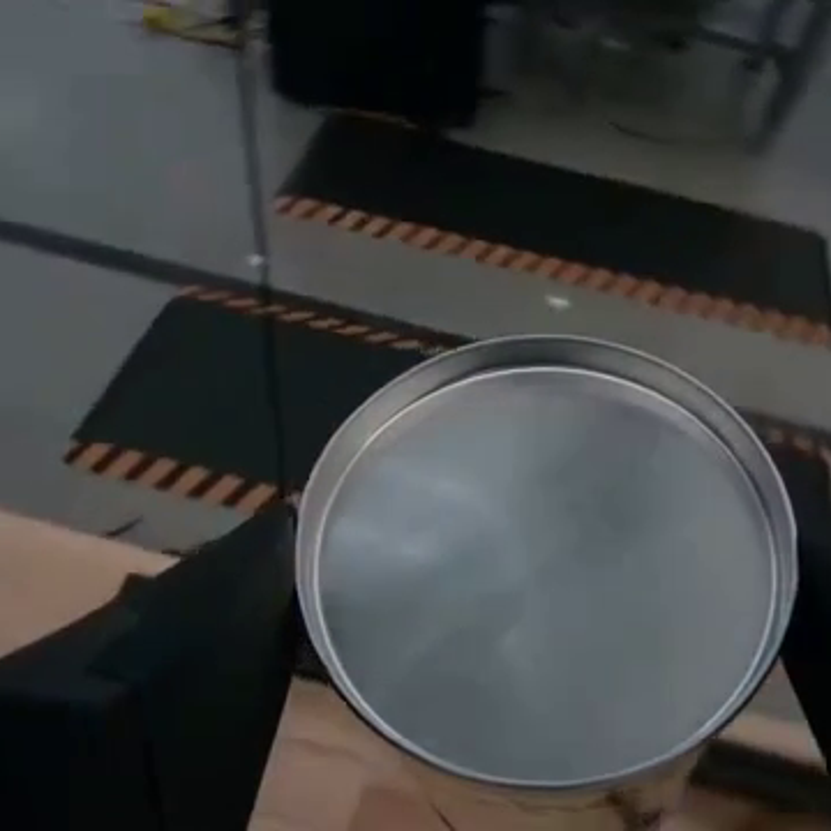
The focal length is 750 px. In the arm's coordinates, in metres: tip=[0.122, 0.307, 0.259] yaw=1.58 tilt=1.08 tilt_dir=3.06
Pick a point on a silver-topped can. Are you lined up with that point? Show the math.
Silver-topped can: pixel (543, 566)
Going straight down, the gripper lands at: (550, 552)
Error right in the image ≈ -0.003 m
Error up in the image ≈ -0.006 m
Image right, in the arm's axes = (cos(yaw), sin(yaw)) = (cos(1.58), sin(1.58)) = (-0.009, 1.000)
Image up, in the arm's axes = (-sin(yaw), cos(yaw)) = (-1.000, -0.009)
Move = error right × image right + error up × image up = -0.003 × (-0.009, 1.000) + (-0.006) × (-1.000, -0.009) = (0.006, -0.003) m
Target = tip + move = (0.122, 0.307) + (0.006, -0.003) = (0.128, 0.304) m
Distance to move = √(0.006² + (-0.003)²) = 0.007 m
Lined up (within 0.02 m)? 0.007 < 0.02, so yes
